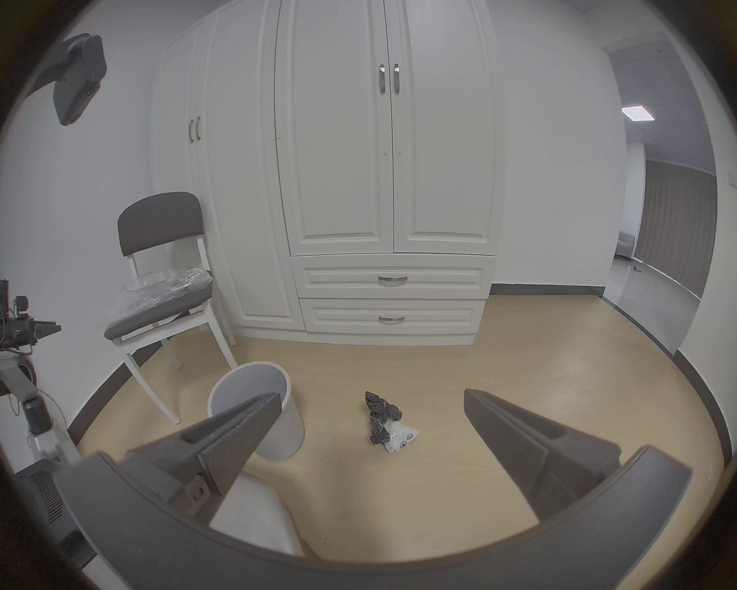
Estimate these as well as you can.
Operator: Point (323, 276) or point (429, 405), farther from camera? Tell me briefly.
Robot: The farther one is point (323, 276).
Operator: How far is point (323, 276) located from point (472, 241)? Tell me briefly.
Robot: It's about 576 mm.
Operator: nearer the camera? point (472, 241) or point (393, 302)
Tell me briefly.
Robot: Point (472, 241) is closer.
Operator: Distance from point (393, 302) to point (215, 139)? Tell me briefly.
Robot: ~991 mm
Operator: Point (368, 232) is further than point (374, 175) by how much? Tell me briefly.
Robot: I'd say 92 mm.
